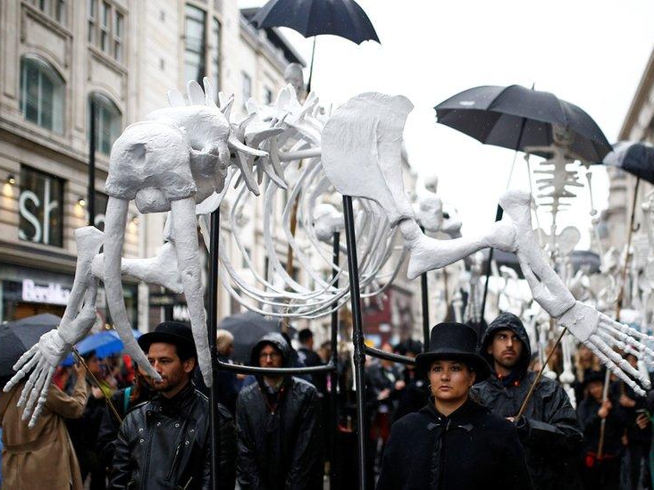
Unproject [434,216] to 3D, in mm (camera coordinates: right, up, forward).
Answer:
(814, 216, 7123)

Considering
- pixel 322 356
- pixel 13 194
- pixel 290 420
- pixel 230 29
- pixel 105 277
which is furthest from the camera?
pixel 230 29

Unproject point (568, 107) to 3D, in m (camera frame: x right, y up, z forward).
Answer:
(1.84, 1.05, 7.15)

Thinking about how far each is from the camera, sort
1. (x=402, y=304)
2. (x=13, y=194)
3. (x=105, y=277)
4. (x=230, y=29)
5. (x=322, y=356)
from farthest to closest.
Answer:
(x=402, y=304) → (x=230, y=29) → (x=13, y=194) → (x=322, y=356) → (x=105, y=277)

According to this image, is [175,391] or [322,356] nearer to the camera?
[175,391]

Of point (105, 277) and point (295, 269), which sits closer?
point (105, 277)

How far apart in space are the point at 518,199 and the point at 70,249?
17827 millimetres

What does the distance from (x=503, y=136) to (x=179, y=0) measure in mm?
20913

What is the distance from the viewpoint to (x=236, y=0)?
33397 mm

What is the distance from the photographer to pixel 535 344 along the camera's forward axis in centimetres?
1506

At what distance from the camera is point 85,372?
24.6 ft

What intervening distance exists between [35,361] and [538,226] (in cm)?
636

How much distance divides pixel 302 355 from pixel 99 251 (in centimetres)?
582

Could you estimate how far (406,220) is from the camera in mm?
5306

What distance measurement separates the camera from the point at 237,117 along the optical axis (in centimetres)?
617

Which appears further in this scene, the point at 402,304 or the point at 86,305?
the point at 402,304

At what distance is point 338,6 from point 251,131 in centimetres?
180

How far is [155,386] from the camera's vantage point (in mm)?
5046

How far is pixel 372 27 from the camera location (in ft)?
24.3

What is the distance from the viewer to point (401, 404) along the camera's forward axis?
34.8ft

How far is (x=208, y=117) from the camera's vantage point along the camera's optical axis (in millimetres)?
4860

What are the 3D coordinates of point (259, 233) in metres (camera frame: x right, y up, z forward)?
(-2.61, 0.45, 36.88)

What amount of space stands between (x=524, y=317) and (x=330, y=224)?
7.10 m
